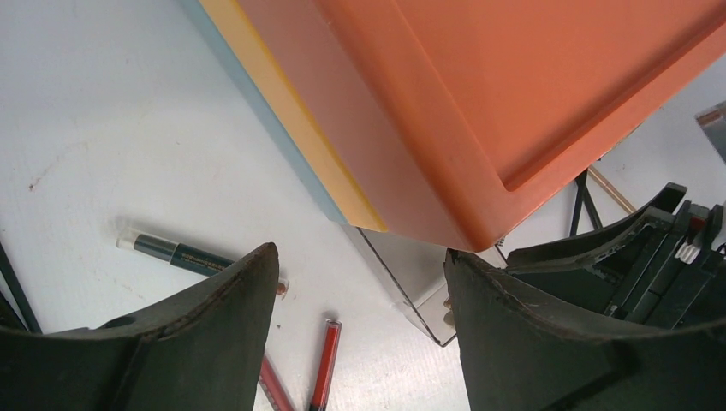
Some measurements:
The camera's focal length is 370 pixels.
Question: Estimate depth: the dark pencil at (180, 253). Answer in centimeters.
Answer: 26.0

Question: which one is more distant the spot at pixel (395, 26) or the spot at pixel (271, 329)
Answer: spot at pixel (271, 329)

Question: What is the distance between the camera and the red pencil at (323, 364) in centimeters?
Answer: 29.4

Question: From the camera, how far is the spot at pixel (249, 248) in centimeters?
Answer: 28.6

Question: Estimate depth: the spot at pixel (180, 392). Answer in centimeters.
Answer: 7.1

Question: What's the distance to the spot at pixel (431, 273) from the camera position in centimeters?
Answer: 32.7

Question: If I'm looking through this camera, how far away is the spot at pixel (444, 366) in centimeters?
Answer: 33.2

